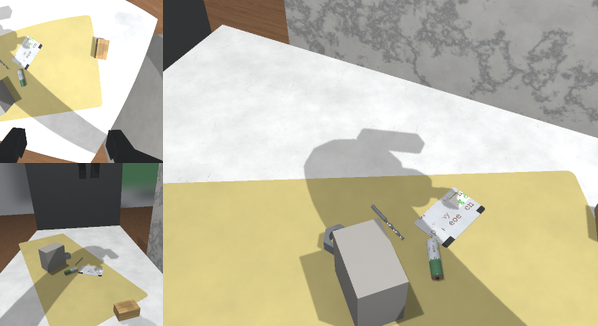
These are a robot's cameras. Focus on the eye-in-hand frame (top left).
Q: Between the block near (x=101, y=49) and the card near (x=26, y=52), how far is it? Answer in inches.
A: Around 8.0 in, point to point.
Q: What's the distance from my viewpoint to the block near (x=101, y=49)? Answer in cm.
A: I'd say 35.7 cm.
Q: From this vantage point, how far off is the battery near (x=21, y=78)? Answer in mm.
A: Depth: 371 mm.
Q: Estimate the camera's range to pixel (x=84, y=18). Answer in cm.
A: It's 35.7 cm away.
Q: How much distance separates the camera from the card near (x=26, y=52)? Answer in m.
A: The depth is 0.366 m.
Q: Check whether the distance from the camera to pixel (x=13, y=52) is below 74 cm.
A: yep
